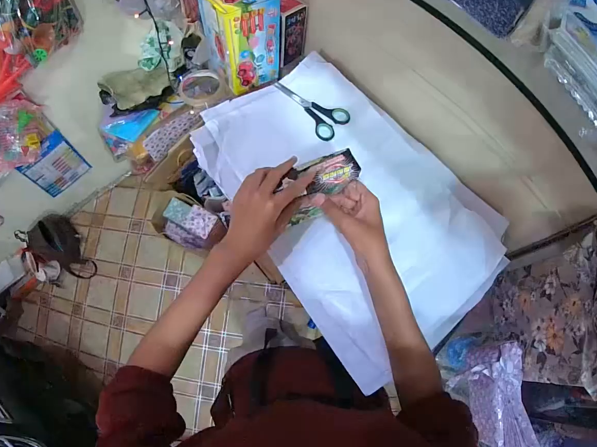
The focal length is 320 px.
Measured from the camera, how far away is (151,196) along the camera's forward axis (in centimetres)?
156.2

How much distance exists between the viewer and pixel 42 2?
0.453m

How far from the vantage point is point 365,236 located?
0.380 m

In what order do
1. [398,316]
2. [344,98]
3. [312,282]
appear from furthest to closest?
1. [344,98]
2. [312,282]
3. [398,316]

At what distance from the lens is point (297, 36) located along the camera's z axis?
0.537m

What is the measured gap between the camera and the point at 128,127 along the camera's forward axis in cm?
97.1

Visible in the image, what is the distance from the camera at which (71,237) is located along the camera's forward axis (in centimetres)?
135.1

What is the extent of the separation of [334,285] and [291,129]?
0.909 feet

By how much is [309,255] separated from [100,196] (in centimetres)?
149.7

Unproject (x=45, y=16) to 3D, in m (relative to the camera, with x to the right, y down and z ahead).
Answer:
(-0.640, -0.565, 0.491)

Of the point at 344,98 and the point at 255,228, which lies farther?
the point at 344,98

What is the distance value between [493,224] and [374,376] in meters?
0.308

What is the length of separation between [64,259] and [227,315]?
0.928 meters

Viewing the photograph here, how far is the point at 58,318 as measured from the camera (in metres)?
1.235

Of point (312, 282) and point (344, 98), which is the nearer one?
point (312, 282)

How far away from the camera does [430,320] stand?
0.454 meters

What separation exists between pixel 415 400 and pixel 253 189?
1.194 feet

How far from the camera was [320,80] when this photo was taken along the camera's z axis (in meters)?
0.554

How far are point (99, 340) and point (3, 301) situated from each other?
0.658m

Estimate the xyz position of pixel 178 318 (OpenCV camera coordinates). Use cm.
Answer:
(-14.6, 11.8, 36.0)

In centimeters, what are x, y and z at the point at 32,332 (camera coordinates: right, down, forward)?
(-139.0, 59.1, 115.9)

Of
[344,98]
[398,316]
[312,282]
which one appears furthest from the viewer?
[344,98]
